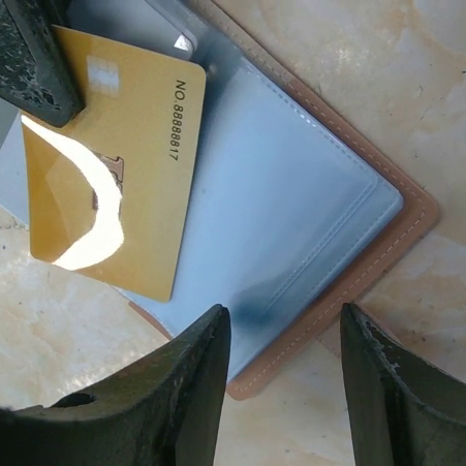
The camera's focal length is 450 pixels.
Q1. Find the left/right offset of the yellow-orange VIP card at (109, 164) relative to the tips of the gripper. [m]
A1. Close to 0.054 meters to the left.

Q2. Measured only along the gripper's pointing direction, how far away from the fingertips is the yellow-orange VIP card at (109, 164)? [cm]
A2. 2.8 centimeters more.

